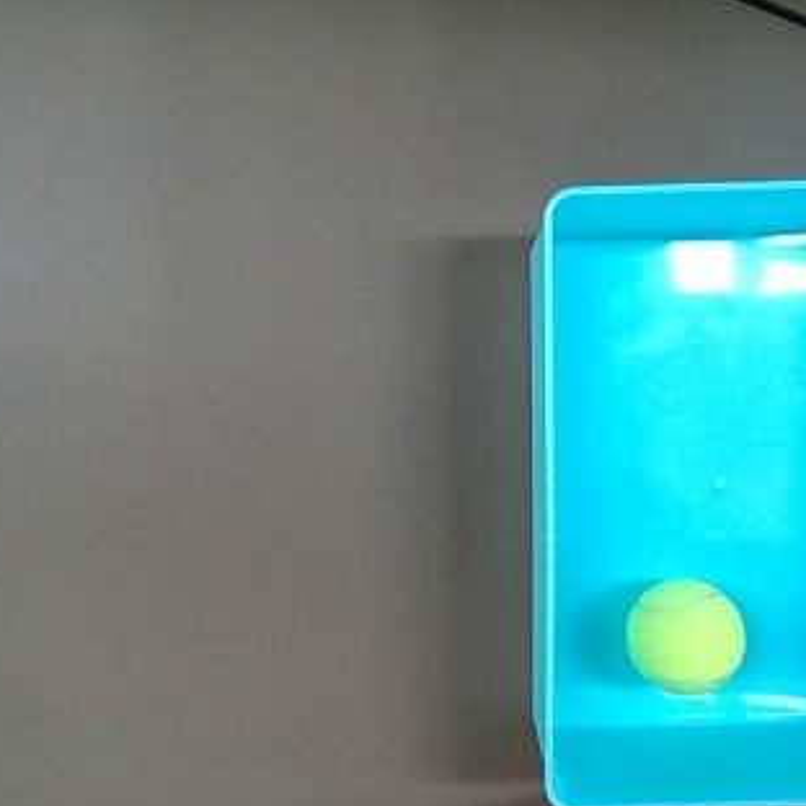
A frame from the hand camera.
Q: the tennis ball how wide
(A) 65 mm (B) 111 mm
A: A
Q: How far off is the blue bin from whoever took this picture?
(A) 587 mm (B) 1005 mm (C) 342 mm (D) 200 mm
A: A
